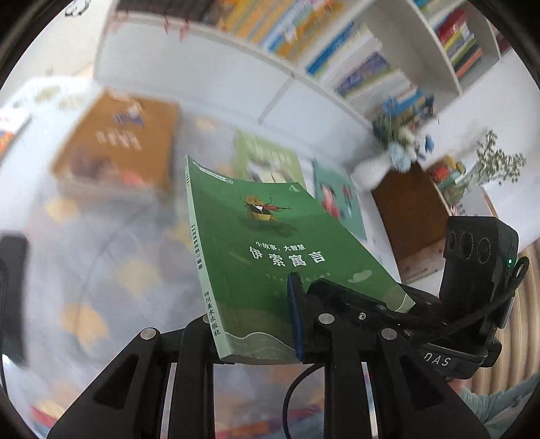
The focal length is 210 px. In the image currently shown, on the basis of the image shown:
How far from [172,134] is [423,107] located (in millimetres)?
761

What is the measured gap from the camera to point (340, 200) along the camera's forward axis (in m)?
0.520

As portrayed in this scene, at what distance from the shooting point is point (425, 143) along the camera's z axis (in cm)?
52.3

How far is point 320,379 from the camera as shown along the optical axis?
254mm

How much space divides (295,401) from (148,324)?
224mm

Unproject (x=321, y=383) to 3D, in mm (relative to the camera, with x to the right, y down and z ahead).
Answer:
(83, 249, 249)

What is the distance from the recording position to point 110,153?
0.199 meters

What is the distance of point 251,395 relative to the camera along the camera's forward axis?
0.194m

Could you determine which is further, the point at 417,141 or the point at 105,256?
the point at 417,141

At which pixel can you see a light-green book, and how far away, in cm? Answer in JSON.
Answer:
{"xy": [266, 162], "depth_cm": 42.7}

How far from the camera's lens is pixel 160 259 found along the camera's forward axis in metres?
0.224

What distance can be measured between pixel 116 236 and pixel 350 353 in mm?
257

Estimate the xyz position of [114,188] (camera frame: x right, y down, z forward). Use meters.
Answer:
(-0.208, -0.050, 0.222)

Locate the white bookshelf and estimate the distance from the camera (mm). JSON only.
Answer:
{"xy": [335, 98], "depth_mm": 475}

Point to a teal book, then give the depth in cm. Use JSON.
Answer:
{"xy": [337, 199], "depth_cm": 51.3}

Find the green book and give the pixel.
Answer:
(270, 243)

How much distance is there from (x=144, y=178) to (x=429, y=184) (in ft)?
2.537

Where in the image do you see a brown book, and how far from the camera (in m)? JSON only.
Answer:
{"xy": [118, 138], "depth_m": 0.215}

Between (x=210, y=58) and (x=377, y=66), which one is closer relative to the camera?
(x=210, y=58)

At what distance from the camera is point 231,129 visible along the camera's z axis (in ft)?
1.429

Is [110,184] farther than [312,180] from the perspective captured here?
No

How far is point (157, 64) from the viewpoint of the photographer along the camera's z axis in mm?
318
